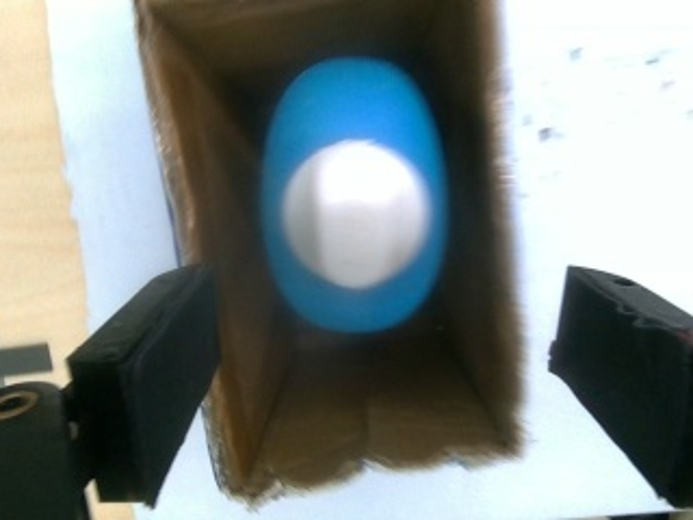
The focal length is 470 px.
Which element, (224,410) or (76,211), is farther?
(76,211)

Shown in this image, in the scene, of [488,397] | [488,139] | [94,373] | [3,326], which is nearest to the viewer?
[94,373]

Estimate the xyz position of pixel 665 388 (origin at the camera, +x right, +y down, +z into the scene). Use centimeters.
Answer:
(4.9, 2.0, 7.2)

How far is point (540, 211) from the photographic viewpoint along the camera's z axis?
11.78 inches

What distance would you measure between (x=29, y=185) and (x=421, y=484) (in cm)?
33.9

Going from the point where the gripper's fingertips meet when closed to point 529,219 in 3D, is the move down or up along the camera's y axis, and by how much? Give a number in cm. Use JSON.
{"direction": "up", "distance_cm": 3.3}

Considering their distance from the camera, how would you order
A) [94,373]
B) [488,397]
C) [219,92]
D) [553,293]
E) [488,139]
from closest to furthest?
[94,373] → [488,139] → [488,397] → [219,92] → [553,293]

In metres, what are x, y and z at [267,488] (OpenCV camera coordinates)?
(-0.026, 0.075, 0.153)

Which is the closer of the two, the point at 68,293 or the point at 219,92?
the point at 219,92

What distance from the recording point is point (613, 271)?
30.3 cm

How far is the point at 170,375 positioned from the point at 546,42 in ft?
0.988

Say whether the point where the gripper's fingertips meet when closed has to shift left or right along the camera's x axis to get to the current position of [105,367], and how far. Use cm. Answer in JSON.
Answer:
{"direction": "left", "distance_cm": 4.2}

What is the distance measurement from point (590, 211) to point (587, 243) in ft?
0.068

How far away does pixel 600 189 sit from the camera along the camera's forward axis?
29.7 cm

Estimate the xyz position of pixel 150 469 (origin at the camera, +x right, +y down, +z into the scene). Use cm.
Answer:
(-3.0, 3.2, 7.1)

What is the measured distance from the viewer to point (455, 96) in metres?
0.161

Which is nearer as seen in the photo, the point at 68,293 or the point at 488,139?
the point at 488,139

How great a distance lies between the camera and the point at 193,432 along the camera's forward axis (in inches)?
12.58

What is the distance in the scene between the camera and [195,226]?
5.60 inches

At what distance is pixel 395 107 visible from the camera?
14.6 centimetres

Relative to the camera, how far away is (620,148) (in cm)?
29.4

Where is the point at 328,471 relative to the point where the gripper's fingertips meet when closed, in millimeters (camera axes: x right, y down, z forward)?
(-14, 61, 39)

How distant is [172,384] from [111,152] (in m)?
0.275

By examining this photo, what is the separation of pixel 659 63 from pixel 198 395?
0.330m

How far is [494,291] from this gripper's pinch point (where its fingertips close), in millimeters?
56

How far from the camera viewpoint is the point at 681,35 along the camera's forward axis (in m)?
0.286
